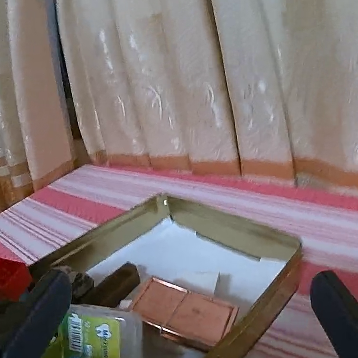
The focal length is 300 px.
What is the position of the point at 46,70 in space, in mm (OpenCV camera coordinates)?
(-289, -238, 564)

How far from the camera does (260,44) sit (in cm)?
36.5

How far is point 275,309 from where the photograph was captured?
0.712 feet

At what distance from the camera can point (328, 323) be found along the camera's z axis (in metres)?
0.080

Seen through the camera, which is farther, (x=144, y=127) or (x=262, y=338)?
(x=144, y=127)

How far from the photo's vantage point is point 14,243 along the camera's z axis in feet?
1.317

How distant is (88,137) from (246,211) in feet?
1.401

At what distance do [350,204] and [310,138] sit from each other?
119 mm

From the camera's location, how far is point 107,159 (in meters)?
0.660

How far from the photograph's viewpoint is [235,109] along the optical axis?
1.423 feet

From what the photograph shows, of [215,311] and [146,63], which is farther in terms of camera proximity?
[146,63]

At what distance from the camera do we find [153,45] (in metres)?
0.476

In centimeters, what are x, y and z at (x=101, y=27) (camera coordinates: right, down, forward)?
(-14.7, -28.6, 49.0)

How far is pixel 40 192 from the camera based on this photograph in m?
0.581

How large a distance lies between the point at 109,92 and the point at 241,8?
30.7cm

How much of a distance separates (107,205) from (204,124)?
208 mm

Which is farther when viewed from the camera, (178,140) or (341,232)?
(178,140)
